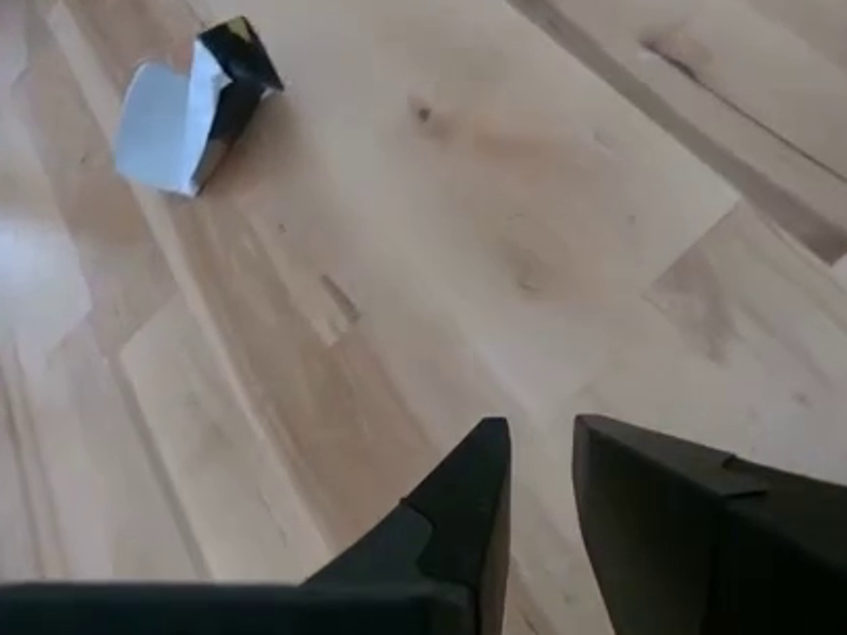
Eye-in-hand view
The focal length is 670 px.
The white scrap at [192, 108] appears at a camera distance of 28 cm.
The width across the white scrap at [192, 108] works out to 5 cm.
